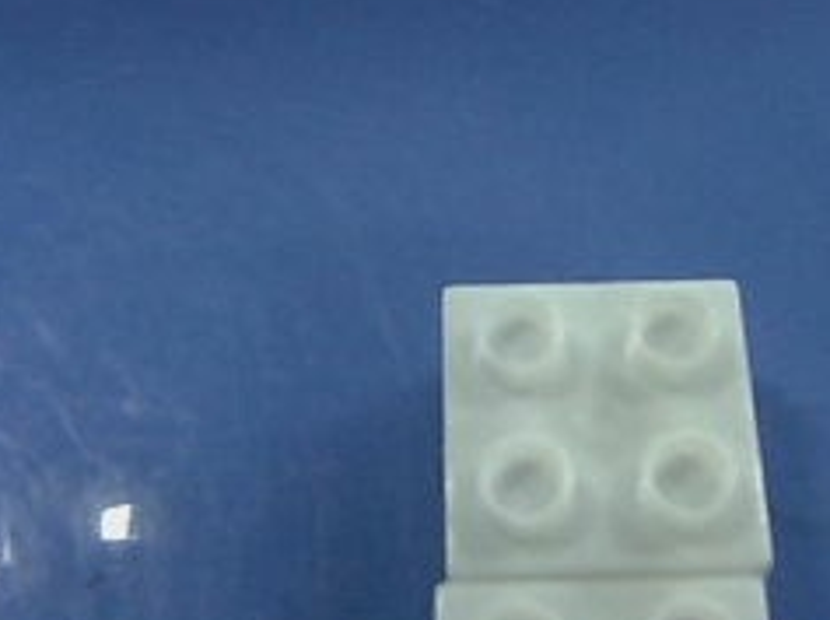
Operator: the block at (600, 439), width
Measure in inches.
Robot: 1.3 inches
Operator: Estimate depth: the block at (600, 439). Measure in inches.
Robot: 6.6 inches
